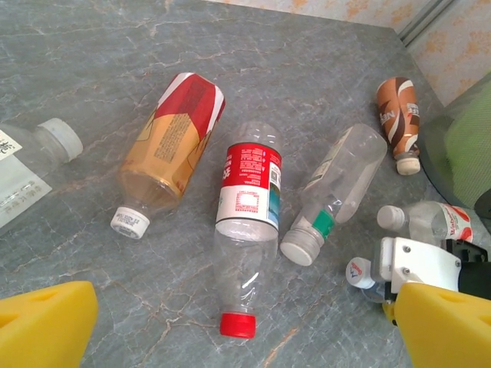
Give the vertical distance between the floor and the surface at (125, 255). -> Measured up from the floor, the surface at (125, 255) is at 0.000 m.
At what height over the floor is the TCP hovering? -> To bring its tips level with the floor, the hand must descend 0.216 m.
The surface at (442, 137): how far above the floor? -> Relative to the floor, the height of the surface at (442, 137) is 0.048 m.
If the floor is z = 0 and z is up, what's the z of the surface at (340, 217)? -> The surface at (340, 217) is 0.048 m above the floor.
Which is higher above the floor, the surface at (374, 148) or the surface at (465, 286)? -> The one that's higher is the surface at (465, 286).
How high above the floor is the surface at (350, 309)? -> Relative to the floor, the height of the surface at (350, 309) is 0.000 m.
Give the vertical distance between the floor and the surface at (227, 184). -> Relative to the floor, the height of the surface at (227, 184) is 0.042 m.
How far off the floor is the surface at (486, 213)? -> Relative to the floor, the height of the surface at (486, 213) is 0.179 m.
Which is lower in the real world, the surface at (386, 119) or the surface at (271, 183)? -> The one that's lower is the surface at (386, 119).
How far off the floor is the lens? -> The lens's height over the floor is 0.308 m.
